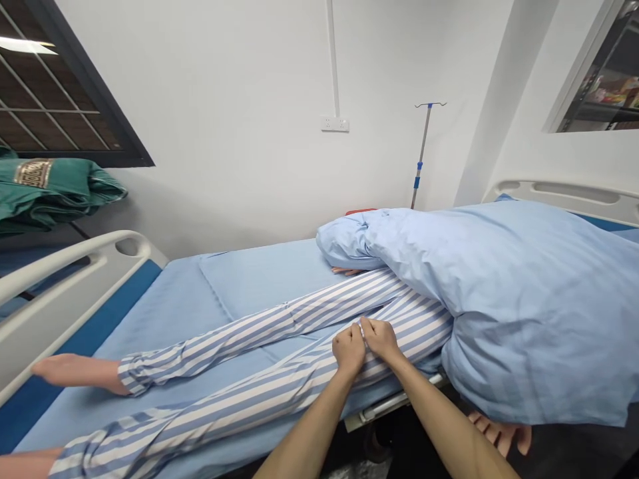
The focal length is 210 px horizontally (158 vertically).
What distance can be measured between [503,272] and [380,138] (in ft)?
4.46

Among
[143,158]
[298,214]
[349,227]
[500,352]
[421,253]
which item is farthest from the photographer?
[298,214]

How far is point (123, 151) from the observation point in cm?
125.4

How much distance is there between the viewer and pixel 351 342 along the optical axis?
1.355 feet

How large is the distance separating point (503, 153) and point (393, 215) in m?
1.29

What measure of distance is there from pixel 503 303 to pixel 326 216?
1.39m

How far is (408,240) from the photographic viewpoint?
51.5 centimetres

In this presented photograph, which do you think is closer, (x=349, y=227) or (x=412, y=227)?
(x=412, y=227)

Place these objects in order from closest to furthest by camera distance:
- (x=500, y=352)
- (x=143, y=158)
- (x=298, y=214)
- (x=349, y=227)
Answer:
1. (x=500, y=352)
2. (x=349, y=227)
3. (x=143, y=158)
4. (x=298, y=214)

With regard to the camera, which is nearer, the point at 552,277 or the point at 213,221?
the point at 552,277

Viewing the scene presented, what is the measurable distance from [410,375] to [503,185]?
1.67 m

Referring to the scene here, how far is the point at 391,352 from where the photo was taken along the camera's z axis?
383 millimetres

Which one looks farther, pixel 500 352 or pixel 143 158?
pixel 143 158

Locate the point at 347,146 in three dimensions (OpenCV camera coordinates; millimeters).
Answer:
(186, -781, 1318)

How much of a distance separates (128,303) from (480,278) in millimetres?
1067

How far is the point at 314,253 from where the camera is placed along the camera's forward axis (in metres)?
1.05

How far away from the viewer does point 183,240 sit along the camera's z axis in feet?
5.57

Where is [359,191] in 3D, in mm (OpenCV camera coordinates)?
(290, -457, 1469)

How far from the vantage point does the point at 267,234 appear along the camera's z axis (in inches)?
66.51

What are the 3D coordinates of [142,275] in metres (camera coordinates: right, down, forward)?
(-0.640, 0.177, 0.948)

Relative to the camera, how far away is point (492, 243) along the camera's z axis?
396 mm

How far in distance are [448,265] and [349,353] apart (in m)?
0.30

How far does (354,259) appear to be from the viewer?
0.74 meters
